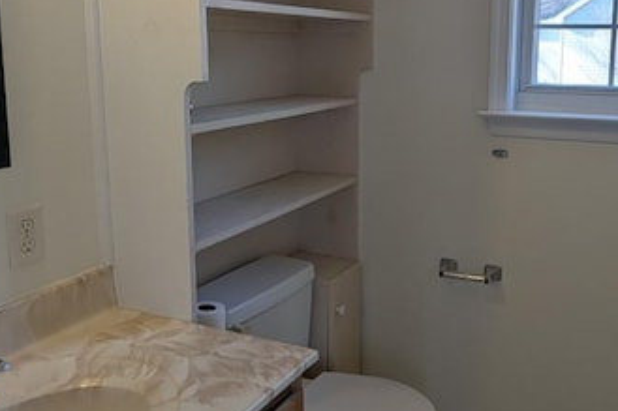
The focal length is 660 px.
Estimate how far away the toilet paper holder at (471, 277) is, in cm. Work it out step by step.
Opposite edges: (437, 268), (502, 276)
Actual size ≈ 21.9 cm
Size in the image = sqrt((502 - 437)^2 + (276 - 268)^2) = 65 px
Depth = focal length * actual size / size in the image = 660 * 21.9 / 65 = 222.4 cm
